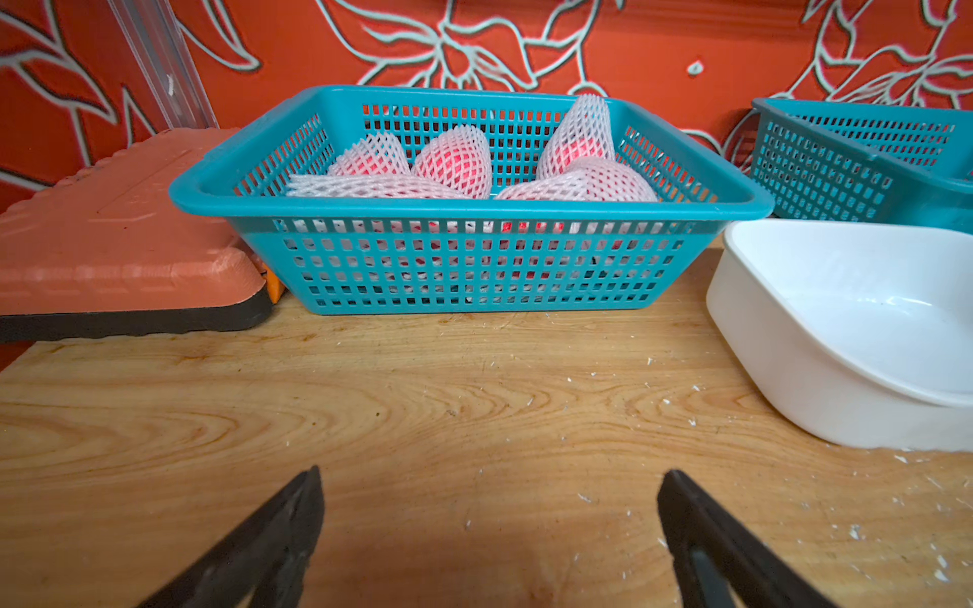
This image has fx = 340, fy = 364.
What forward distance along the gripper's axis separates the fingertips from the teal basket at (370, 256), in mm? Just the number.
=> 136
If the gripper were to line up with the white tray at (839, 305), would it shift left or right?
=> right
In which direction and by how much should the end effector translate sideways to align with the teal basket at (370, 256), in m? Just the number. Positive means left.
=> +0.076
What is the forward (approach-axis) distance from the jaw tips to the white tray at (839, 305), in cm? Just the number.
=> 18.3
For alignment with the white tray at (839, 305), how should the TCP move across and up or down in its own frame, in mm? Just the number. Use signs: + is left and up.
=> -286, -46
